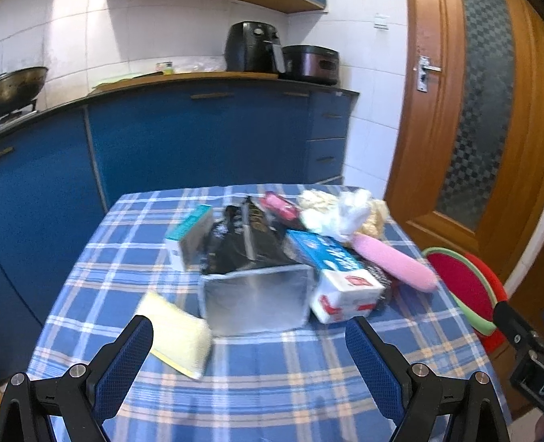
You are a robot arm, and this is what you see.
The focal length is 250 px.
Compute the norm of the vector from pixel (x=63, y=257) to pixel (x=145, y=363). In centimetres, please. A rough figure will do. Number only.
57
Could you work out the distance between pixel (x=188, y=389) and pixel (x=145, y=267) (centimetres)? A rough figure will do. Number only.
18
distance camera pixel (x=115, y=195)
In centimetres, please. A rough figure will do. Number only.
58
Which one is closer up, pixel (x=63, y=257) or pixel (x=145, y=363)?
pixel (x=145, y=363)
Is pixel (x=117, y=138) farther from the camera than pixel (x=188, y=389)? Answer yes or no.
yes
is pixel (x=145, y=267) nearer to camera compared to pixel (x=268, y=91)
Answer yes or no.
yes
